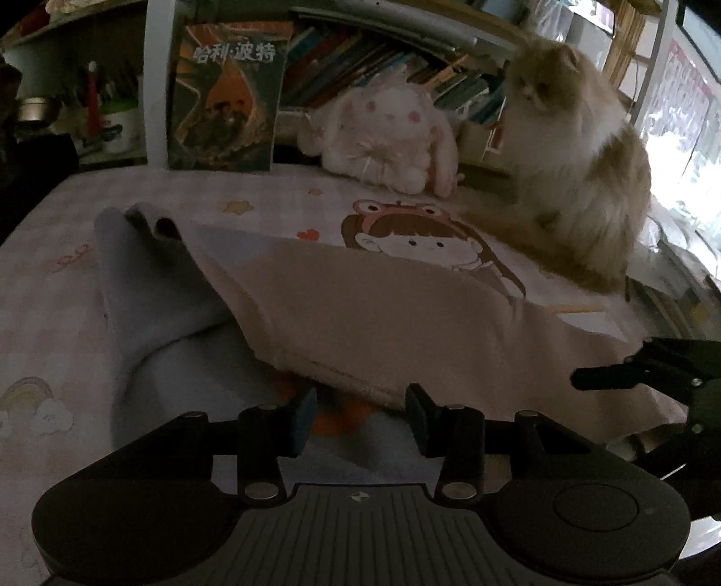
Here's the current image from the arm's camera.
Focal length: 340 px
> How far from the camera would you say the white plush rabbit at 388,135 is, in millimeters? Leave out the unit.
425
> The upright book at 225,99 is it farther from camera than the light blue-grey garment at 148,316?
yes
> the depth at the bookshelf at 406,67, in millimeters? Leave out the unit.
487
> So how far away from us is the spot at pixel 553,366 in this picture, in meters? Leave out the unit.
0.25
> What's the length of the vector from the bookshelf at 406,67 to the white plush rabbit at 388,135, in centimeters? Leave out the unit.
21
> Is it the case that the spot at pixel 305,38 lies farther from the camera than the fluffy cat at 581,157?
yes
